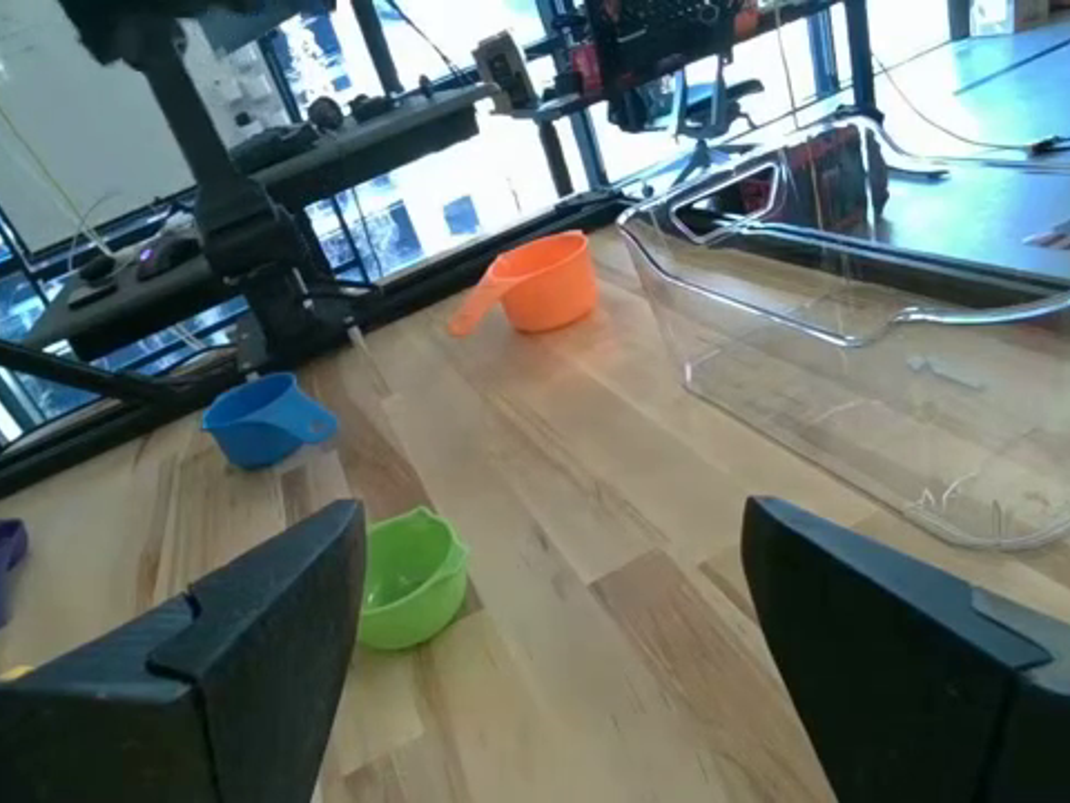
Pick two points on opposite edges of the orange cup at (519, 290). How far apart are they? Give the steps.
Real size: about 11.8 cm
Opposite edges: (460, 306), (594, 272)
Size in the image = sqrt((594 - 460)^2 + (306 - 272)^2) = 138 px
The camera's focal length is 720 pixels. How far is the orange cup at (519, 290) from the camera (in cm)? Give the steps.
Depth = focal length * real size / size in the image = 720 * 11.8 / 138 = 61.6 cm
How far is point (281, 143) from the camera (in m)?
1.177
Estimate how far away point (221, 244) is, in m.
0.653
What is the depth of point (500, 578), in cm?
35.2
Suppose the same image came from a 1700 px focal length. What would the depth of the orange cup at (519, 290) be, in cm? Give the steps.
Depth = focal length * real size / size in the image = 1700 * 11.8 / 138 = 145.4 cm
